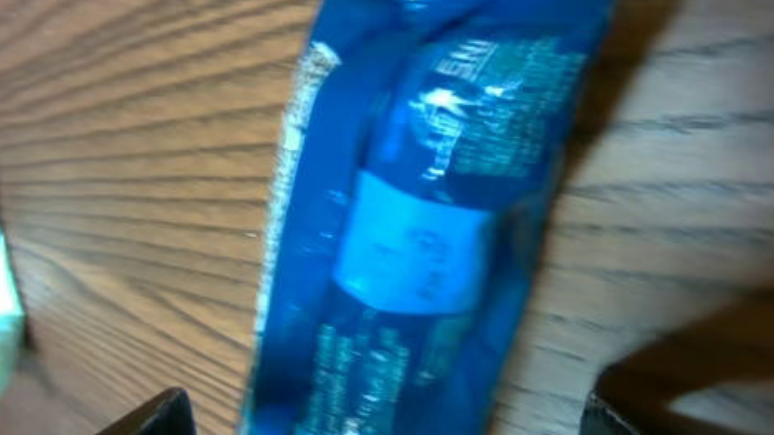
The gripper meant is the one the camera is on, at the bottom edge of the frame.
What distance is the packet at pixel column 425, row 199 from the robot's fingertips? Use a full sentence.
The packet at pixel column 425, row 199 sits 4.7 cm from the gripper's fingertips.
